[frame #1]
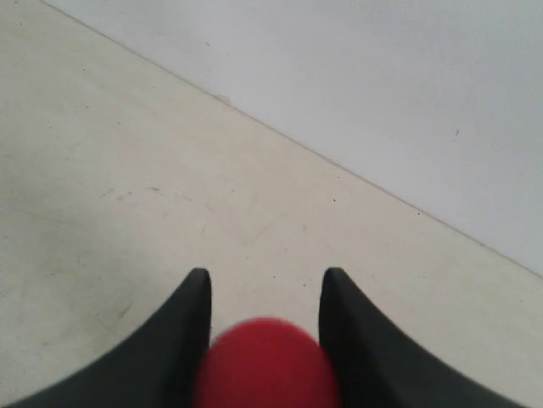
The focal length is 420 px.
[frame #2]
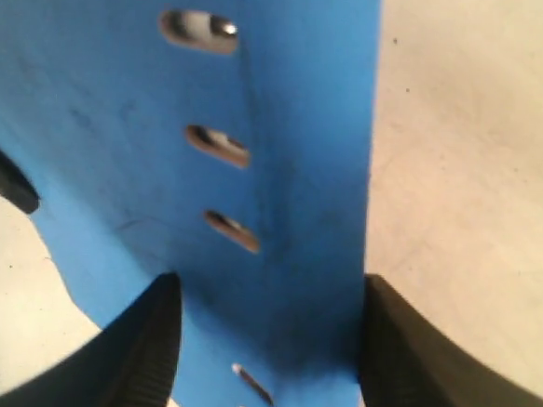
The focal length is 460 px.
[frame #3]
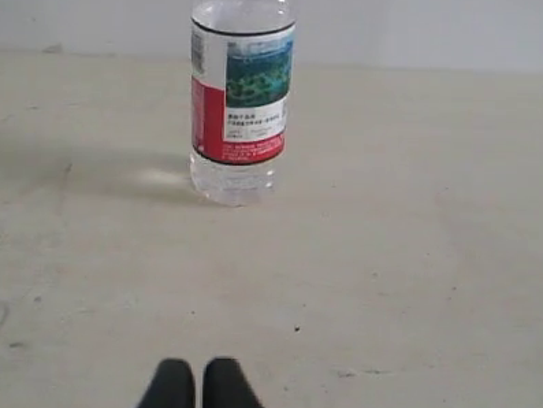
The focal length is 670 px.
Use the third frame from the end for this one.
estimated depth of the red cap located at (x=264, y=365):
0.091 m
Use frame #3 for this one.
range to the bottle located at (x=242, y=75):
0.417 m
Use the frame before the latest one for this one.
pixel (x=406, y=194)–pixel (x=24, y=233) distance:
0.316 m
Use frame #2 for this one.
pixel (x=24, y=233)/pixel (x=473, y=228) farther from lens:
Pixel (x=24, y=233)
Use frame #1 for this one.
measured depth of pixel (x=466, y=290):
0.336 m
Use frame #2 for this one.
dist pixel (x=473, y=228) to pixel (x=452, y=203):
0.009 m
